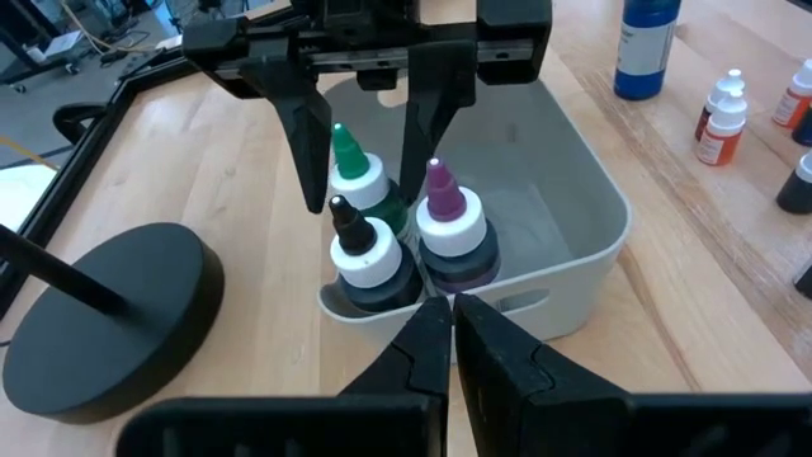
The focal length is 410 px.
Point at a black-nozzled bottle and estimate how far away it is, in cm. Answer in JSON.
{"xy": [373, 259], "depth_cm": 15.7}
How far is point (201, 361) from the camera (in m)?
0.270
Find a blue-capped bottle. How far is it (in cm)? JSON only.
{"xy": [647, 50], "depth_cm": 28.5}
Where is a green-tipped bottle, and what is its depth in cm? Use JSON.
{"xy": [362, 183], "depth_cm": 18.6}
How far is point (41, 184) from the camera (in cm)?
98.6
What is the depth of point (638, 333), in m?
0.210
